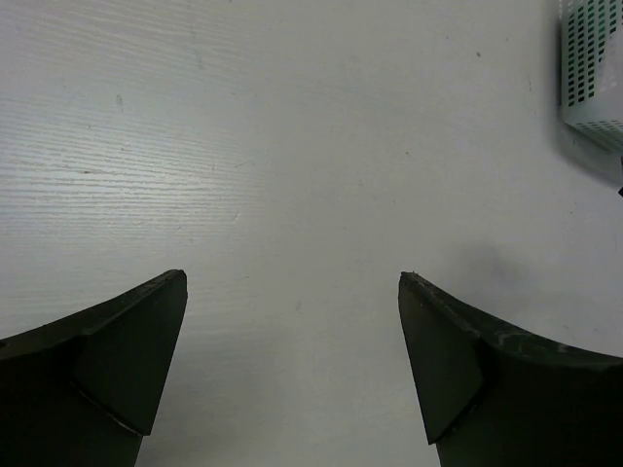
[request] Say how far point (564, 173) is from point (67, 53). (Unit: millimetres)
[reply] 594 millimeters.
[request] Work out how far point (178, 86) is from the camera's viewpoint. (Unit: millimetres)
[reply] 261 millimeters.
[request] At what distance from the camera does point (408, 265) appear, in millimetres?
[reply] 362 millimeters.
[request] I'm checking: point (67, 53) further than 100 millimeters from the camera? True or false?
[reply] True.
[request] Report the depth value at point (564, 173). (Unit: millimetres)
[reply] 533 millimeters.
[request] Which is closer to the camera if you compare point (455, 188) and point (22, 341)?
[reply] Point (22, 341).
[request] What's the distance to point (286, 190) from the camera position, in millimetres?
[reply] 299 millimeters.
